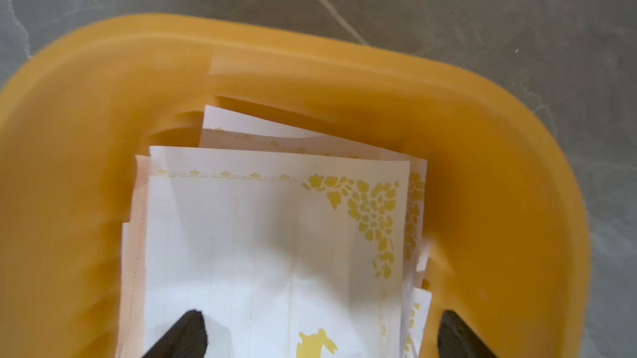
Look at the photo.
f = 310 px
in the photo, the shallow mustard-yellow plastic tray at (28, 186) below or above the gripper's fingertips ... above
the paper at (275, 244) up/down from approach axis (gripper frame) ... up 8 millimeters
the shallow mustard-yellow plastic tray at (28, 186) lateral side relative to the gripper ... left
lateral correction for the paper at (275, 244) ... left 15 millimeters
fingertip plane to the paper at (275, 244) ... 26 millimeters
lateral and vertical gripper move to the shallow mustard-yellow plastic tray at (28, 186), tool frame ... left 87 millimeters, up 37 millimeters
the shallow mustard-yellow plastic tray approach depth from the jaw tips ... 16 millimeters
